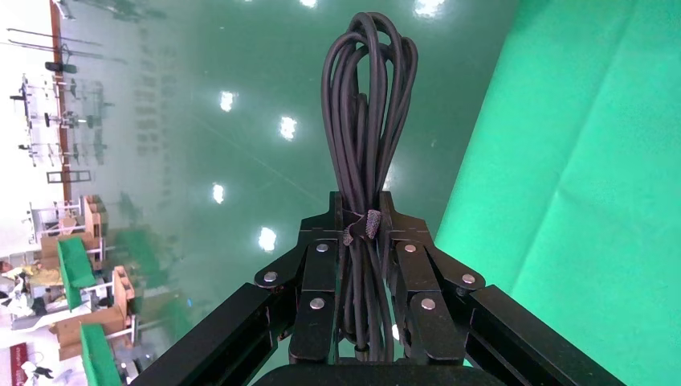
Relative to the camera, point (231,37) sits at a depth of 81.0 centimetres.
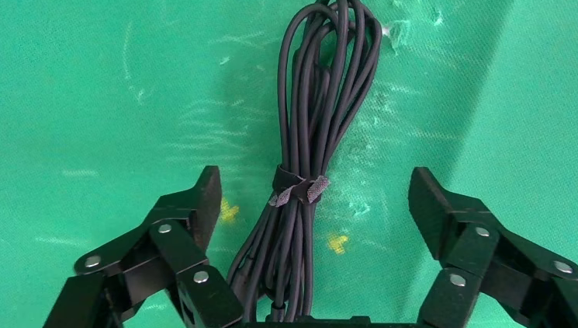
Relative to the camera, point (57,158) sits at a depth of 18.6 centimetres.
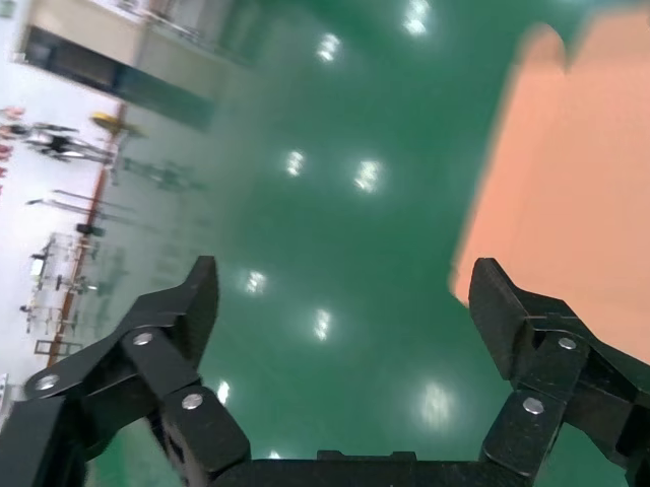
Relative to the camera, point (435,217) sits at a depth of 52.9 centimetres.
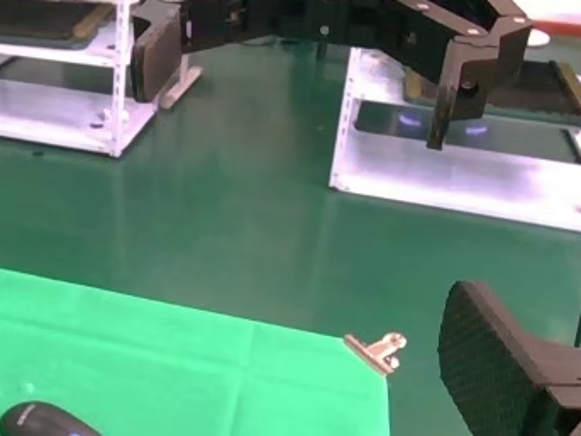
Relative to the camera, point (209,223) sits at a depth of 225.0 centimetres.
